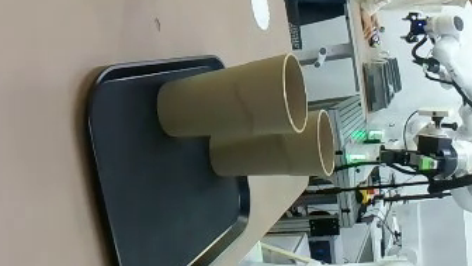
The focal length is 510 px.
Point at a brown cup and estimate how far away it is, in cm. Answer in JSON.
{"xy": [254, 97], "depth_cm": 52.0}
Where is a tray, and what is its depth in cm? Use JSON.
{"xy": [170, 216], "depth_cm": 58.3}
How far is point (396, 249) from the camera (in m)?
2.68
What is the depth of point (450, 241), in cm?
245.4
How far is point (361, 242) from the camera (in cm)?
287.7
